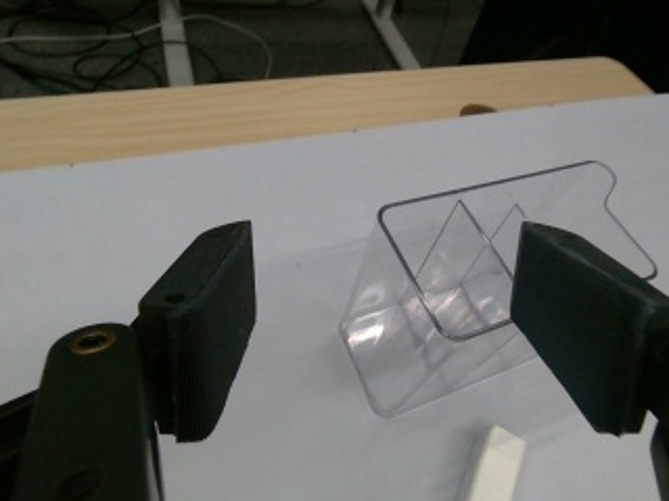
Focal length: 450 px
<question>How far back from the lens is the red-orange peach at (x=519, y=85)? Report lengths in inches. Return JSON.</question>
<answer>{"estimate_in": null}</answer>
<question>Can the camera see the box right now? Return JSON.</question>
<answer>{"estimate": true}</answer>
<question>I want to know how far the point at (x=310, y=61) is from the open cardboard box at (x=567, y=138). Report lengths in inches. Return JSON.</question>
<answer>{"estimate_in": null}</answer>
